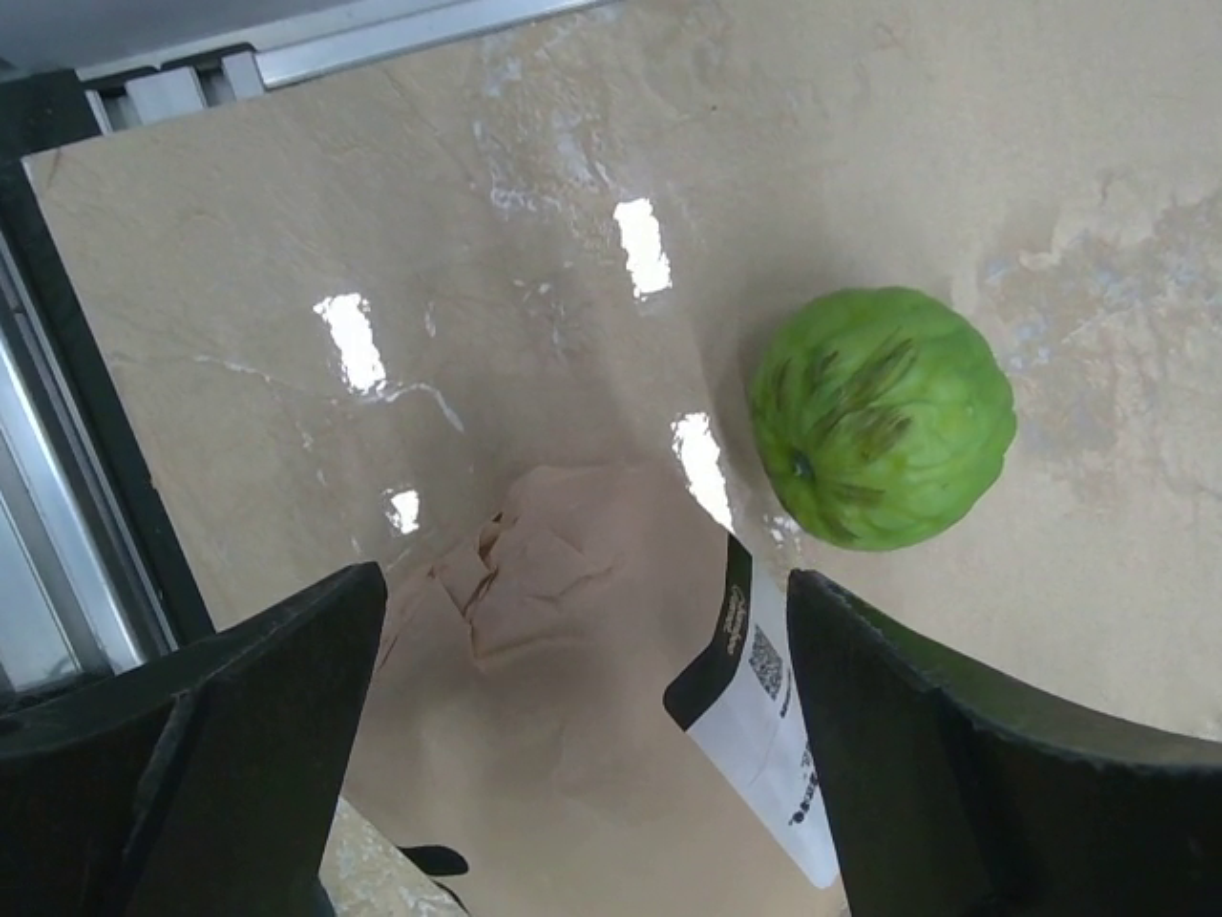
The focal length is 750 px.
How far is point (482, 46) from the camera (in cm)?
21.9
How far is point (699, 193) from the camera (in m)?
0.233
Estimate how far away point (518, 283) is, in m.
0.232
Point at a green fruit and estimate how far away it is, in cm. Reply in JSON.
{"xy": [884, 425], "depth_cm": 17.9}
